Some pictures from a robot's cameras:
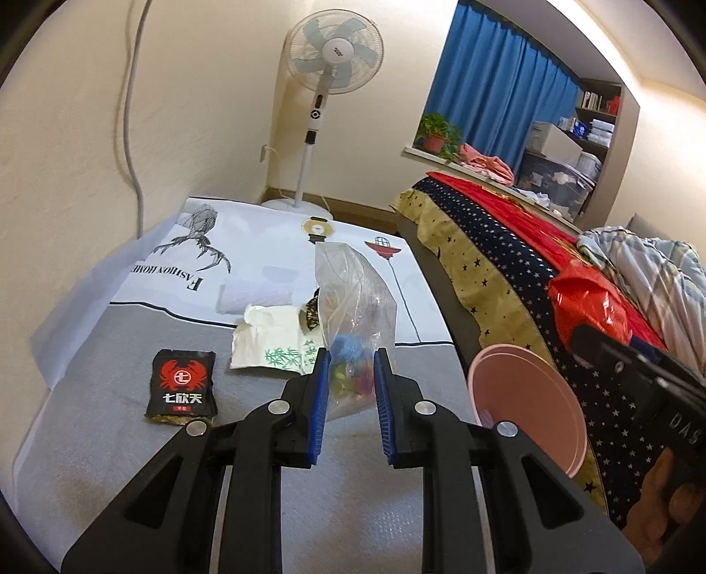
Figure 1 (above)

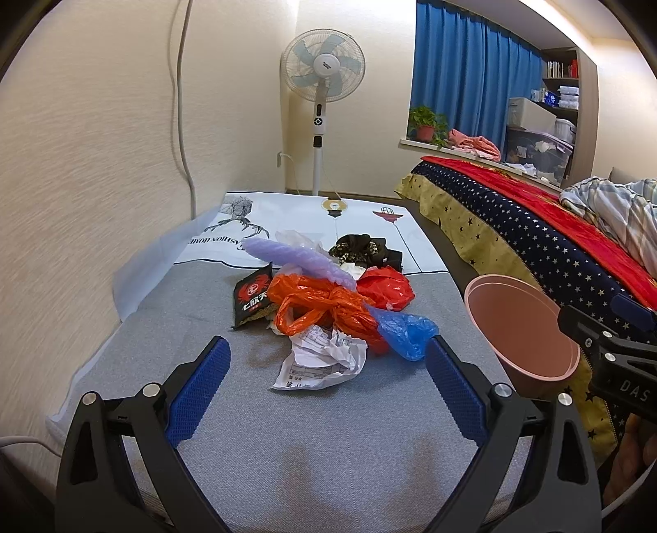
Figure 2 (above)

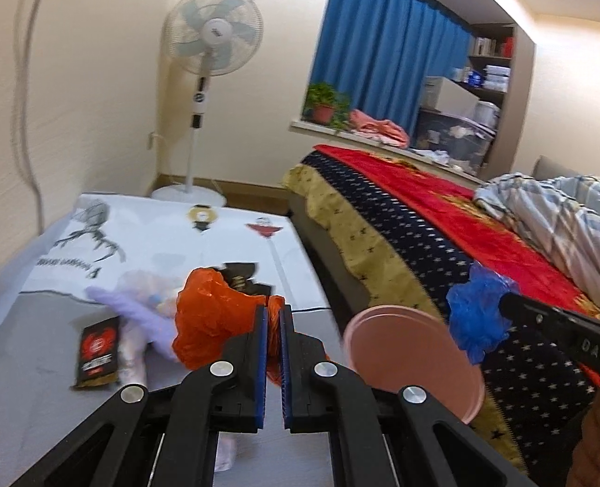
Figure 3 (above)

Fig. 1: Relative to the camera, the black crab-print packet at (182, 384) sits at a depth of 202 mm.
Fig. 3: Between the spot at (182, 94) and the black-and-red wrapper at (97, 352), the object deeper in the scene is the spot at (182, 94).
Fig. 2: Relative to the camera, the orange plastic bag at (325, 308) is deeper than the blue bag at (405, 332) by 37 mm.
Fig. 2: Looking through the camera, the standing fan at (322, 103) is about 1167 mm away.
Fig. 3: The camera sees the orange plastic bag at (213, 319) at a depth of 131 mm.
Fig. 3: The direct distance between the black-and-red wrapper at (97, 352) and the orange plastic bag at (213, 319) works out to 203 mm.
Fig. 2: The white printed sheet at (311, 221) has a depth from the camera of 544 mm.
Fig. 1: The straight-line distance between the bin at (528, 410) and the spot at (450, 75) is 2337 mm.
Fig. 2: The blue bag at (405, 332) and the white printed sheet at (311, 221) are 387 mm apart.
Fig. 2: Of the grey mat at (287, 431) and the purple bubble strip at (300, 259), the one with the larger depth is the purple bubble strip.
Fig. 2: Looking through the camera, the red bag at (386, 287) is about 318 mm away.
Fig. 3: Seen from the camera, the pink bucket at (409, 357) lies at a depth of 492 mm.
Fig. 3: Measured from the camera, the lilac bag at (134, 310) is 242 mm away.
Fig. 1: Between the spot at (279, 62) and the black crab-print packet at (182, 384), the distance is 1221 mm.
